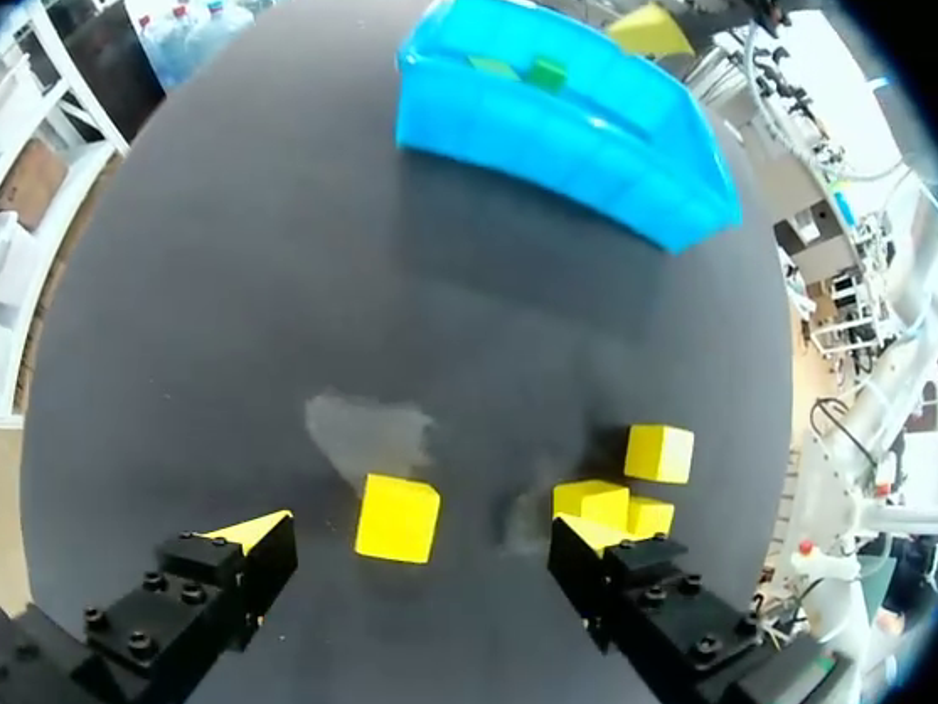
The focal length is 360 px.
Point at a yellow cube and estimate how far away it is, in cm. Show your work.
Location: (399, 509)
Edges: (361, 513), (435, 525)
Span in the image = sqrt((435 - 361)^2 + (525 - 513)^2) = 75 px
True span ≈ 3.0 cm
Depth = focal length * true span / span in the image = 360 * 3.0 / 75 = 14.4 cm
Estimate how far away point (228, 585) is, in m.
0.062
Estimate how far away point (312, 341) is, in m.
0.166
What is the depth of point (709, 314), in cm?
21.3
